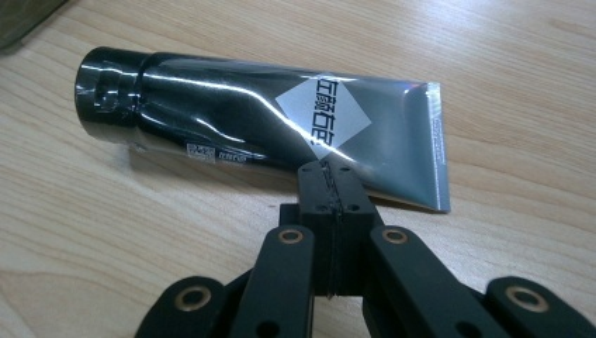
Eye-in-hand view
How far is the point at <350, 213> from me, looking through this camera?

around 0.074 m

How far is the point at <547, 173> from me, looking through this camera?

around 0.131 m

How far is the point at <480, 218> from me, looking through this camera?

around 0.123 m

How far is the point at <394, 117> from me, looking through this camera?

around 0.127 m

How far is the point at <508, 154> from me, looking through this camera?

around 0.135 m

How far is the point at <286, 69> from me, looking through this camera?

around 0.125 m

